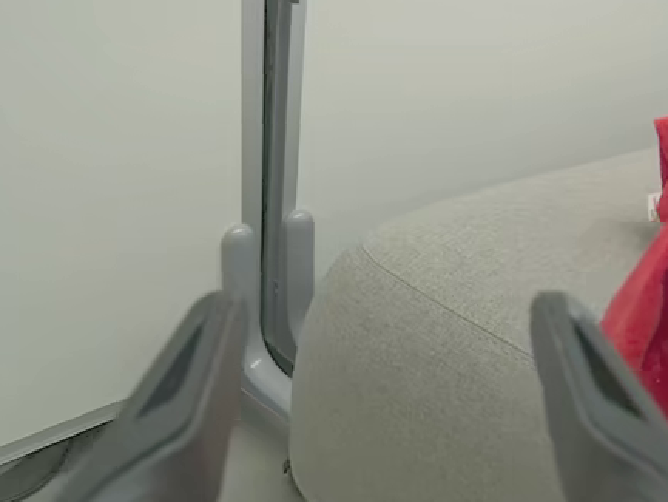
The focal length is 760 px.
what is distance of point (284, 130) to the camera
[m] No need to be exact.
Depth: 0.80 m.

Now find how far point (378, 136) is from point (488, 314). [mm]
approx 458 mm

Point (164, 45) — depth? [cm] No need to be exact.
That's 68 cm.

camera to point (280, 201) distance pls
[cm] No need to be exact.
The camera is 83 cm from point (280, 201).

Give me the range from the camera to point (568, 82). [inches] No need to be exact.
42 in.

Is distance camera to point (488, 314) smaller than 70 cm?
Yes.

